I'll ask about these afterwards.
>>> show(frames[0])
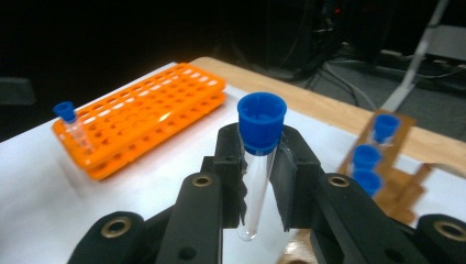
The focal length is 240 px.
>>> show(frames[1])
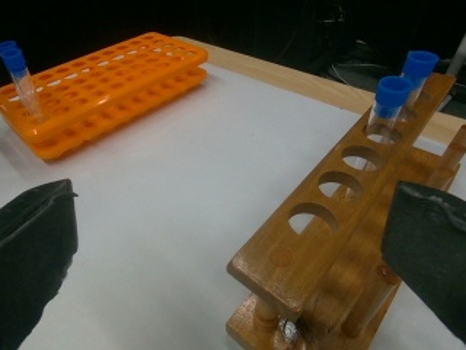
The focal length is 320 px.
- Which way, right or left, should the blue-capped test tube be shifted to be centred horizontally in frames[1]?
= right
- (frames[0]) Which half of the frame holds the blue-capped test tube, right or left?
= left
